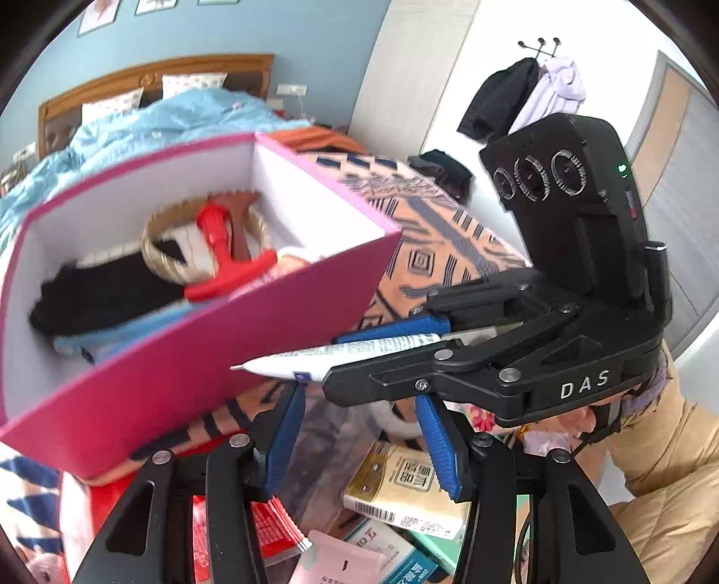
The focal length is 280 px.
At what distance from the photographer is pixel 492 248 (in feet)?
1.492

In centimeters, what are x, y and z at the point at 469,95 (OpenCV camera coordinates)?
(66.7, -136.2, 119.9)

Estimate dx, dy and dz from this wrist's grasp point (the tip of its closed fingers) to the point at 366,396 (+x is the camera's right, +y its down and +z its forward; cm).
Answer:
(0.2, -0.3, -2.4)

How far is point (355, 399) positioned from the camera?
108mm

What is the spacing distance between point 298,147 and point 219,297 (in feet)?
2.084

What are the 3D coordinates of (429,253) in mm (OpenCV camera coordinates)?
(96, -89, 375)

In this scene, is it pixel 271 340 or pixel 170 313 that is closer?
pixel 271 340

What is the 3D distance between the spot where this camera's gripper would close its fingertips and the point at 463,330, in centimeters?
6.3

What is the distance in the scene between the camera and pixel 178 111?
0.888 meters

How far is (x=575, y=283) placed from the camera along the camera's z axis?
9.9cm

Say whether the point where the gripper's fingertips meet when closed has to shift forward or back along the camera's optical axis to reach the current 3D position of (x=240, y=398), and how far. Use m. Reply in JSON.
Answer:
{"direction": "forward", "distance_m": 0.058}

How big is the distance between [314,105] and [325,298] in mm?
2361

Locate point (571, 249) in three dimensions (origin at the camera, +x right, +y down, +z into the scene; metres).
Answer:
(0.090, -0.029, 0.092)

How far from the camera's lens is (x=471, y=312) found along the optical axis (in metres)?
0.139

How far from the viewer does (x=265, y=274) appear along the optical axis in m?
0.224

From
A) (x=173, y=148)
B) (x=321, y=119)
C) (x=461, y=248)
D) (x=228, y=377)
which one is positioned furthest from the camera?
(x=321, y=119)

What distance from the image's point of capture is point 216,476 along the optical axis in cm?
6.0

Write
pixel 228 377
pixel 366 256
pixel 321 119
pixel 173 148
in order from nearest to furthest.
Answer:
pixel 228 377, pixel 366 256, pixel 173 148, pixel 321 119

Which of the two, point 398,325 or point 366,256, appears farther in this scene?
point 366,256

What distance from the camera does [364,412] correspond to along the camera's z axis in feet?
0.662

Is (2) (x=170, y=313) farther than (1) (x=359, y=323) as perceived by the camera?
No

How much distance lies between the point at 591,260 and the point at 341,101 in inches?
100.47

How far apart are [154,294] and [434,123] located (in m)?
1.942

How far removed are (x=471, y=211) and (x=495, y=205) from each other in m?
0.180

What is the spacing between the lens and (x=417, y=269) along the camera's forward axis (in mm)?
341

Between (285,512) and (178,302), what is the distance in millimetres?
183

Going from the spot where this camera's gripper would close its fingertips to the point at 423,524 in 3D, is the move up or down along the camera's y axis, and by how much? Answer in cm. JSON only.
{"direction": "down", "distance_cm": 8.1}
